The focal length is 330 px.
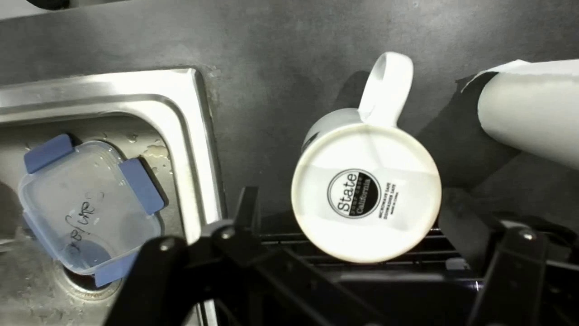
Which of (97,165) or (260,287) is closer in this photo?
(260,287)

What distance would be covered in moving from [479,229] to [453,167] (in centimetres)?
17.1

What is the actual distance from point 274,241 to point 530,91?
0.202 meters

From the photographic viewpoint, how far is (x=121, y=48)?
0.965 feet

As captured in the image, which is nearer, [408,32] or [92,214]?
[408,32]

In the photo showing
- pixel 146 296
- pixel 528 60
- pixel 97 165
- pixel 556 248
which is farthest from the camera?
pixel 97 165

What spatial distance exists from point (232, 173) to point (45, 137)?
1.071 feet

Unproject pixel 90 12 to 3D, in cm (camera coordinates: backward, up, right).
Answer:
(-29.0, 13.2, -17.4)

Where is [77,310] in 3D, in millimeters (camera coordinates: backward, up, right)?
(-525, -233, -335)

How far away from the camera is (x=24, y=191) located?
0.482 metres

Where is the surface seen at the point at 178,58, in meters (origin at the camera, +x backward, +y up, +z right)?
(-0.291, 0.092, -0.097)

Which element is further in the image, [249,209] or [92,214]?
[92,214]

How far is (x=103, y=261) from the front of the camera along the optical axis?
493mm

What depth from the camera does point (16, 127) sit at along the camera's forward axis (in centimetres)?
46.0

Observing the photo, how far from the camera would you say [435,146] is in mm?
282

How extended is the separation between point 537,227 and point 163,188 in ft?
1.372

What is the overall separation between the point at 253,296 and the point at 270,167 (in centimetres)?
21.2

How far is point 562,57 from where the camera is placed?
0.843 ft

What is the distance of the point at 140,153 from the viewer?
451 millimetres

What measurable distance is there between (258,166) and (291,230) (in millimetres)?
69

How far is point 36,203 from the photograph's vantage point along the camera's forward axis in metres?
0.486

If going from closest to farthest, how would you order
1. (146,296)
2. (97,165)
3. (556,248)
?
(146,296)
(556,248)
(97,165)

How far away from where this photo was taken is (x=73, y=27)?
11.61 inches
